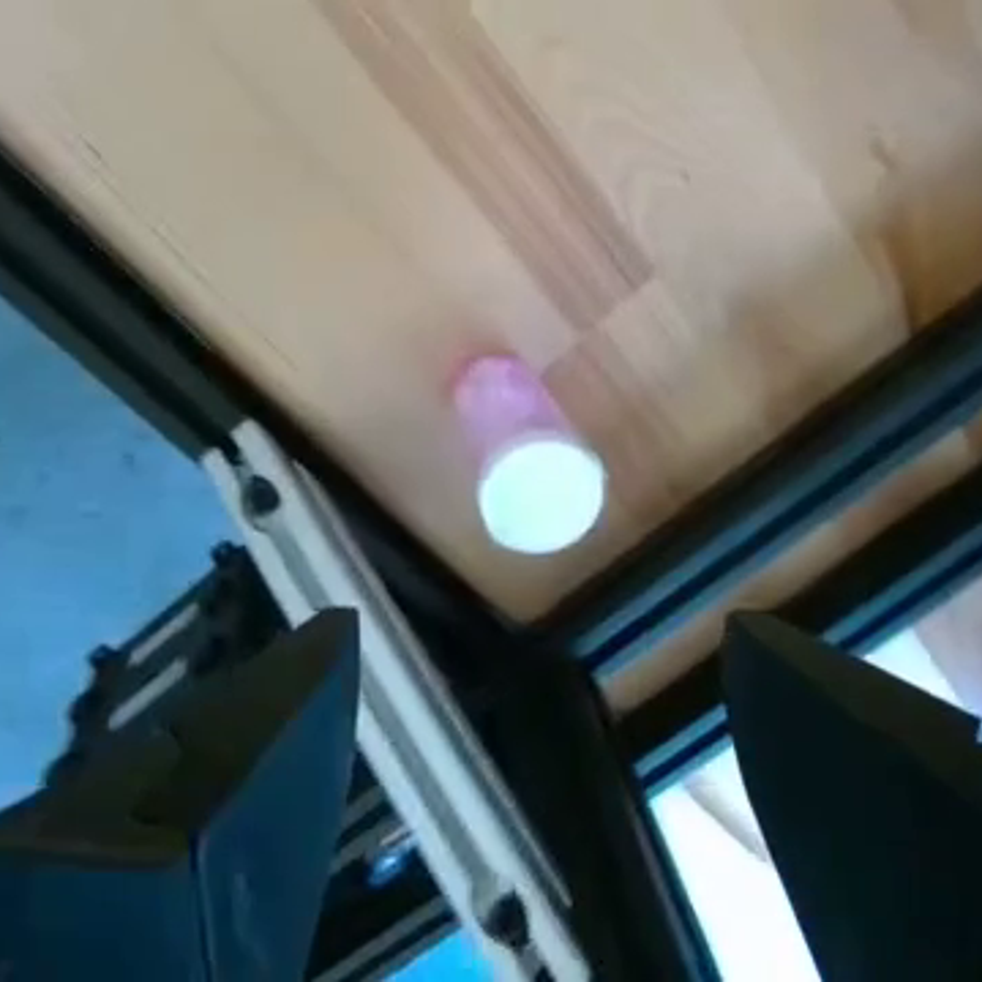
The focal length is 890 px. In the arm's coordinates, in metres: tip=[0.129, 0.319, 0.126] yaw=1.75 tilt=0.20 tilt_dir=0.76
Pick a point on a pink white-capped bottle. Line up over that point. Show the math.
Pink white-capped bottle: at (541, 473)
Spot straight below the gripper: (455, 298)
Error right in the picture ~ 0.011 m
Error up in the picture ~ -0.016 m
Picture right, in the arm's axes = (cos(yaw), sin(yaw)) = (cos(1.75), sin(1.75)) = (-0.178, 0.984)
Picture up, in the arm's axes = (-sin(yaw), cos(yaw)) = (-0.984, -0.178)
Move = error right * picture right + error up * picture up = 0.011 * (-0.178, 0.984) + (-0.016) * (-0.984, -0.178) = (0.014, 0.014) m
New position = tip + move = (0.129, 0.319) + (0.014, 0.014) = (0.143, 0.333) m
Distance to move = sqrt(0.014**2 + 0.014**2) = 0.01980 m
Lined up to begin with (within 0.02 m)? 0.01980 < 0.02, so yes
